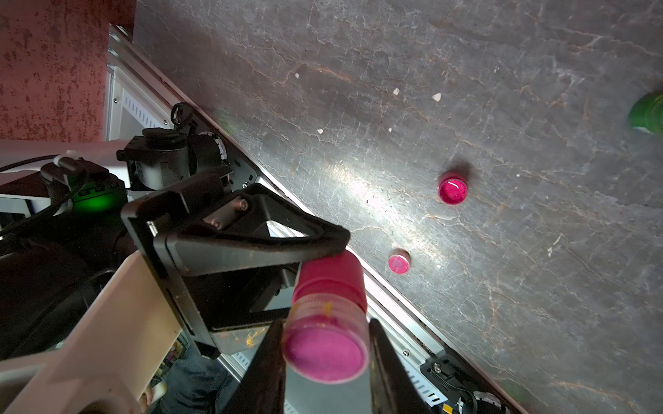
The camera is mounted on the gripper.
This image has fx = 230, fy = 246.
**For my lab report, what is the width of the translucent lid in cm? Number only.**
3.1

